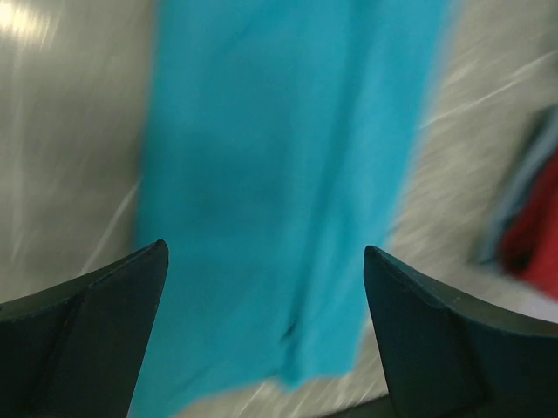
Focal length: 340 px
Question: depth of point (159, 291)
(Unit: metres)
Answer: Approximately 0.143 m.

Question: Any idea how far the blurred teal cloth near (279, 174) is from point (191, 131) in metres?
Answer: Approximately 0.072 m.

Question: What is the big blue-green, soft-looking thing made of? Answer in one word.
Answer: Fabric

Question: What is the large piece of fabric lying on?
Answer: The large teal cloth is lying on a greyish surface with pale light spots.

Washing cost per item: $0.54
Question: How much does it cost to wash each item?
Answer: $0.54 per item

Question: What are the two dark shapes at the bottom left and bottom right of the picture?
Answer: The gripper's fingers

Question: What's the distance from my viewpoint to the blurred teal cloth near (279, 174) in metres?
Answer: Approximately 0.244 m.

